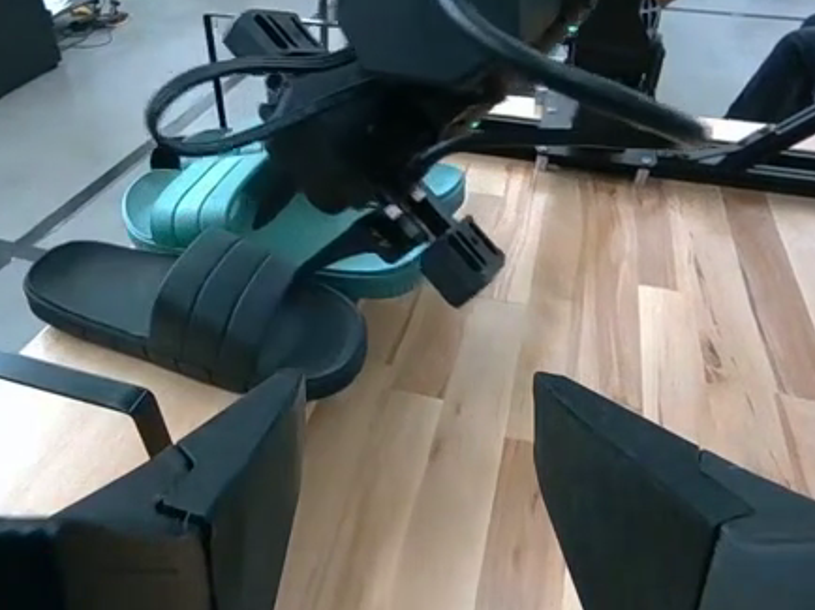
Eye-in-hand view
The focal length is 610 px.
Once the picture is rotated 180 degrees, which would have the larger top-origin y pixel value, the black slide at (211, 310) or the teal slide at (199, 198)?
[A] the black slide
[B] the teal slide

[B] the teal slide

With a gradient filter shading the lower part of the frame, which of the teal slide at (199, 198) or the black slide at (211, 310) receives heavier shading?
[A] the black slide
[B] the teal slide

[A] the black slide

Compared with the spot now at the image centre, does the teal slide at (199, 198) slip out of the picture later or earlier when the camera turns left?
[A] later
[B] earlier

[A] later

